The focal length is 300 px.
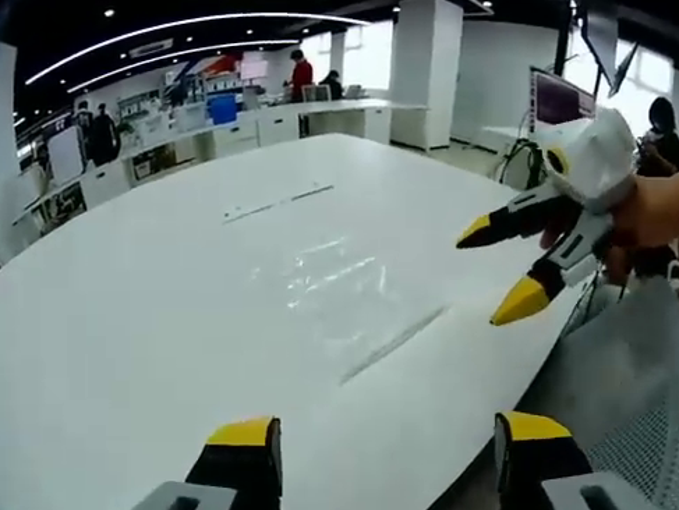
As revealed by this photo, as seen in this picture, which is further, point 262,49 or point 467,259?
point 262,49

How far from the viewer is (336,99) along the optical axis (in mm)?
4068

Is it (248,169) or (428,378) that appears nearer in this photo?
(428,378)

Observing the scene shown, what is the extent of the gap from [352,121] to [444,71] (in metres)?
1.898

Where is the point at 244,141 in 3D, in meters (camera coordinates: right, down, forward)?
(-0.840, -0.981, 2.338)

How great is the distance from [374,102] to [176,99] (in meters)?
4.676

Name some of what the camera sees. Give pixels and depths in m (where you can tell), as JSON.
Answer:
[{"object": "thin strip", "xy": [272, 202], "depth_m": 0.640}, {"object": "white table", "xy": [112, 337]}, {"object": "monitor", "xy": [554, 98], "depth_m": 0.639}, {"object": "clear plastic zip bag", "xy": [328, 279]}]

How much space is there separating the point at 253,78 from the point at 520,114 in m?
4.566

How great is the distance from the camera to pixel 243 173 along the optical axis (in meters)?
0.849

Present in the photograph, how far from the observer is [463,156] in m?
4.003

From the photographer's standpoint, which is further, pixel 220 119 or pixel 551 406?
pixel 220 119

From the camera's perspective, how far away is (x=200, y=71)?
519.7 centimetres

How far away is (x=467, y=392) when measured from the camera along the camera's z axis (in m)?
0.248

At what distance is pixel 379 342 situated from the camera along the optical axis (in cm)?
31.2

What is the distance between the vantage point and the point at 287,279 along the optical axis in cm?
41.1

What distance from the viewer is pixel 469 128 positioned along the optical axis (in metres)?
4.382

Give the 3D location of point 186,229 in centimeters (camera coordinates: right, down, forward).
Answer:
(-32.6, -6.0, 56.4)

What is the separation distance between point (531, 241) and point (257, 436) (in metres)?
0.577
